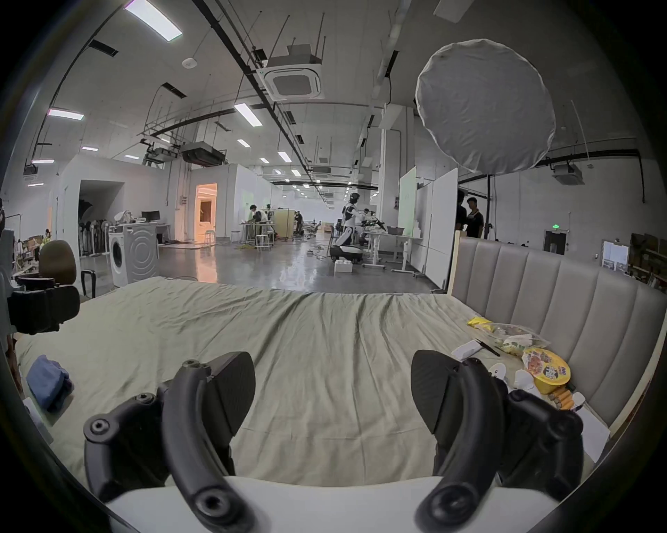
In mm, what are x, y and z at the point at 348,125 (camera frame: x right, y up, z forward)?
(541, 5016, 5847)

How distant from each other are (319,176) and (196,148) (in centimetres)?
476.4

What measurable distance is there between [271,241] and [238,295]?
5.932 metres

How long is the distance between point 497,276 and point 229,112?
19.189ft

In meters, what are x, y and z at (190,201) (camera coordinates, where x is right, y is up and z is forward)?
(-5.540, 2.527, 6.040)

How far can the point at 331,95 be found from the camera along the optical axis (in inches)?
177.81

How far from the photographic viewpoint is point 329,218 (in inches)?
281.83

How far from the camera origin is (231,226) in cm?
636.9

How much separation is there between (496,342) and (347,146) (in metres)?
8.050

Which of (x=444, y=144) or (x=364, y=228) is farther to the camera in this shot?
(x=364, y=228)

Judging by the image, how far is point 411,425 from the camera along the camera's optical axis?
283mm

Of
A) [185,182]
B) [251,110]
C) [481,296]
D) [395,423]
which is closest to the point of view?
[395,423]

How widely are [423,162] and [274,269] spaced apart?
6.122m

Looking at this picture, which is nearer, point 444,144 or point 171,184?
point 444,144

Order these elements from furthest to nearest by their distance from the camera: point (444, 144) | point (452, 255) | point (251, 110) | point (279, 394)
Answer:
point (251, 110)
point (452, 255)
point (444, 144)
point (279, 394)

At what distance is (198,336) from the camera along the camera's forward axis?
0.499 meters

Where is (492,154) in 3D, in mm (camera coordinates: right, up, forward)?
(916, 650, 771)

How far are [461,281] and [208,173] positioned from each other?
8.300 m

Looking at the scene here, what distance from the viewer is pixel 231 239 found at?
6.310m

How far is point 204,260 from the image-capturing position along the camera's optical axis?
405.1 centimetres

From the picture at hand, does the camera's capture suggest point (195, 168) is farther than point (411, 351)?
Yes

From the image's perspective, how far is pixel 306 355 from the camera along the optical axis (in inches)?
19.76

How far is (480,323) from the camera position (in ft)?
2.081
